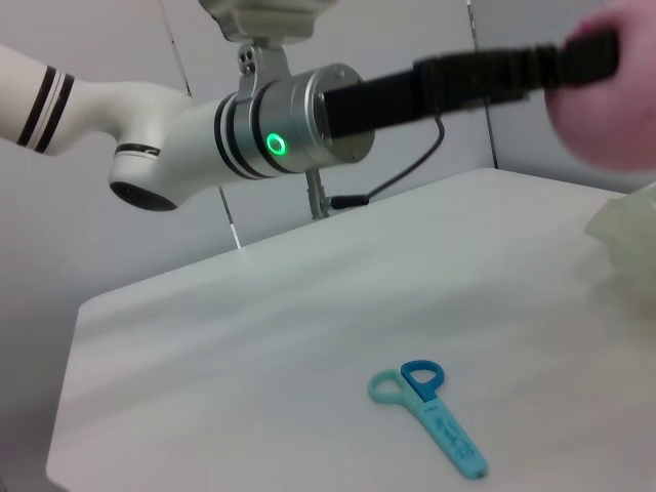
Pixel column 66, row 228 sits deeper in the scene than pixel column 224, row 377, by 29.1 cm.
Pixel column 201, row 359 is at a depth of 54.6 cm.
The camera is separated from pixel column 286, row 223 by 87.5 cm.
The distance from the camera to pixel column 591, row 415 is 35.2 cm.
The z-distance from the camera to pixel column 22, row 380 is 82.9 cm.
